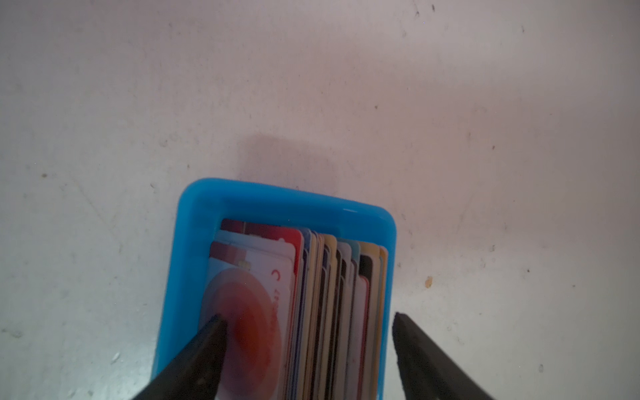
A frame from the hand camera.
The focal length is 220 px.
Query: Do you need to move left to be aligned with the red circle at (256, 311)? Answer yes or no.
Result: Yes.
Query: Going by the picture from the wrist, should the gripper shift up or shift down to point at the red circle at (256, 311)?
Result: Up.
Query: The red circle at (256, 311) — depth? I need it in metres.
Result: 0.086 meters.
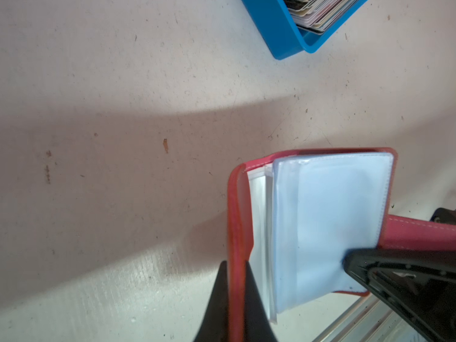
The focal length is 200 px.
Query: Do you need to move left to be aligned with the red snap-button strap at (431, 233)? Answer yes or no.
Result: No.
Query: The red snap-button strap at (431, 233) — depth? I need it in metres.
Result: 0.126 meters.
